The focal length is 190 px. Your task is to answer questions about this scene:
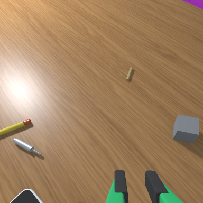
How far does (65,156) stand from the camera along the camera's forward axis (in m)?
0.301

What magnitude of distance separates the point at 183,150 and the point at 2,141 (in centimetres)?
29.3

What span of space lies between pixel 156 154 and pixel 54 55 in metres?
0.310

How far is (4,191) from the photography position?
0.278m

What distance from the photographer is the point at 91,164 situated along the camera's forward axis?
291mm

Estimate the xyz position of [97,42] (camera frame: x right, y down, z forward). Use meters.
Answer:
(-0.011, -0.143, 0.465)

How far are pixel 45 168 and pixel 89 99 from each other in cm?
14.0

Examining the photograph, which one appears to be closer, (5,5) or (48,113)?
(48,113)

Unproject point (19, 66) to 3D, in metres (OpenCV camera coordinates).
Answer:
(-0.178, -0.076, 0.430)

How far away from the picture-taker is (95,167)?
0.287 m

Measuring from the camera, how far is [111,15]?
53.3 cm

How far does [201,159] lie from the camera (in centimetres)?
28.2

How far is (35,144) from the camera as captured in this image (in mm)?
317

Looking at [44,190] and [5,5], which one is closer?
[44,190]

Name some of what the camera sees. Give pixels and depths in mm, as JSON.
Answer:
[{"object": "block", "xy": [186, 128], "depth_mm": 281}, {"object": "plug", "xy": [26, 146], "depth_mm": 307}, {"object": "pen", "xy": [4, 131], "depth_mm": 327}]

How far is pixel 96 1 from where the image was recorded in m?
0.585

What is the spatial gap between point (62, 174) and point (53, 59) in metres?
0.258

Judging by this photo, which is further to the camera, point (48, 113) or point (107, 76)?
point (107, 76)
